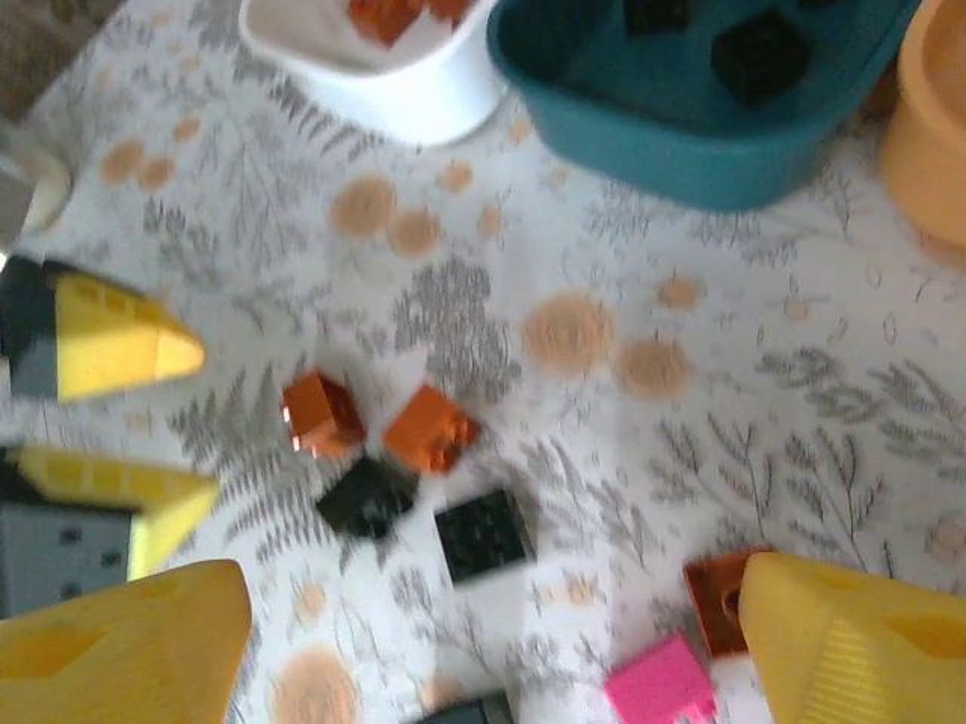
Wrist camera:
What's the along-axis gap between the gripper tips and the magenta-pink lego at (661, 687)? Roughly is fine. 6 cm.
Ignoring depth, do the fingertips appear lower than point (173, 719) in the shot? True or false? False.
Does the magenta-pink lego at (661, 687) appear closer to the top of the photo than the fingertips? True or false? False.
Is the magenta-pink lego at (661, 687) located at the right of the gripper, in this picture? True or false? True.
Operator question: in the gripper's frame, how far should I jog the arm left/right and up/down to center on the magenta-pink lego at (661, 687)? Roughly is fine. Right: 6 cm / down: 10 cm.
